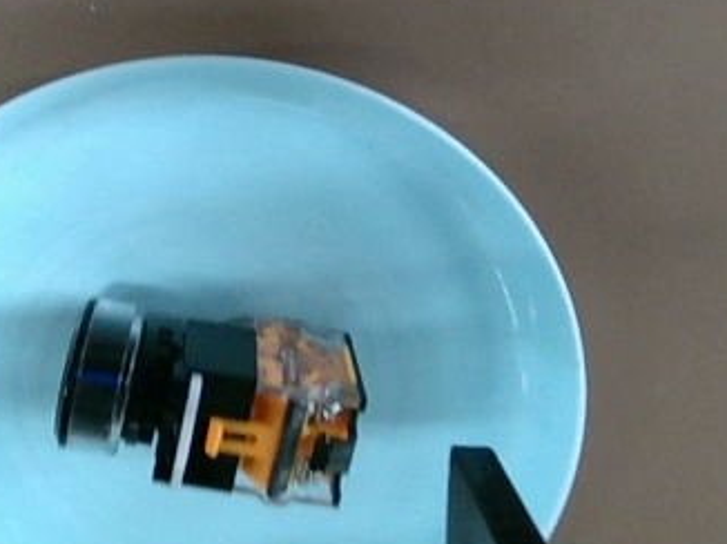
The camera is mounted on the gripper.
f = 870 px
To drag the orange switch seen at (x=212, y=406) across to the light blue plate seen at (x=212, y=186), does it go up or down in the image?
Up
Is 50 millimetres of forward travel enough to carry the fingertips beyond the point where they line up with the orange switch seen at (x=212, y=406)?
Yes
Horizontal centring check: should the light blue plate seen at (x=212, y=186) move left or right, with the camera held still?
Right
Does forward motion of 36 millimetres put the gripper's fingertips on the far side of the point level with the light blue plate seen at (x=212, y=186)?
No
